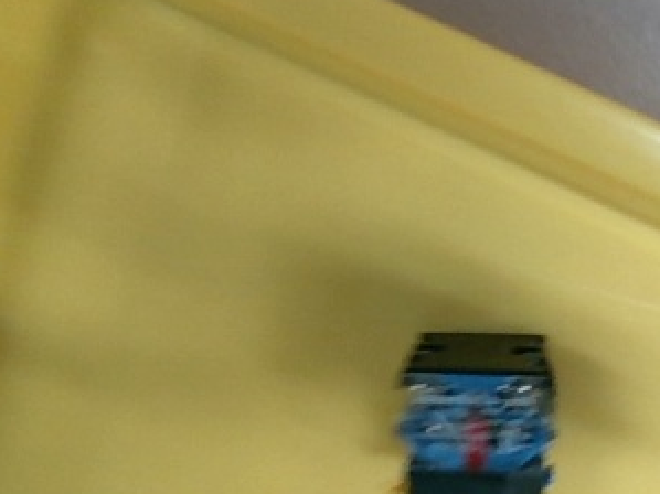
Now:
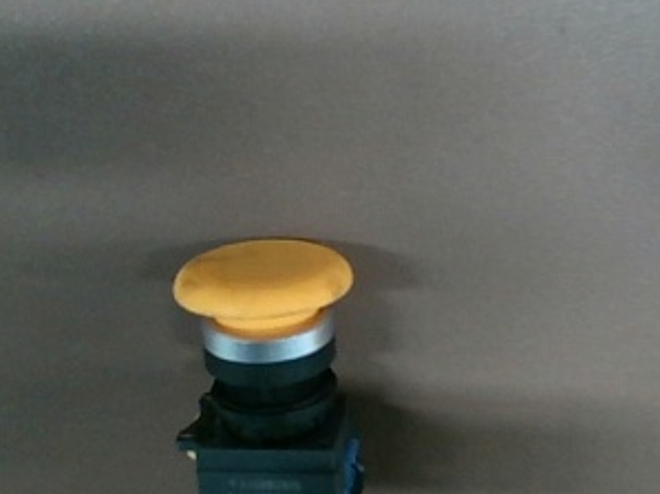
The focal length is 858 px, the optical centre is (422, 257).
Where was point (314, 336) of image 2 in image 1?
out of view
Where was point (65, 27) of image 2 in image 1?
out of view
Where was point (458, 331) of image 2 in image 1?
out of view
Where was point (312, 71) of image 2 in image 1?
out of view
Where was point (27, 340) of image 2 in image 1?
out of view
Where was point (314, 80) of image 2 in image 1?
out of view
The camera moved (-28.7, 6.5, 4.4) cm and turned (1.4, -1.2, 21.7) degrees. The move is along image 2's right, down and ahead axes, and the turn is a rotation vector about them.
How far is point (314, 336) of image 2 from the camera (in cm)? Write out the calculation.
Same point in image 1: out of view, so can't triangulate
Depth by eye ≈ 19.0 cm
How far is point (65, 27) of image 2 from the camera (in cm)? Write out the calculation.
Same point in image 1: out of view, so can't triangulate
Depth by eye ≈ 19.4 cm
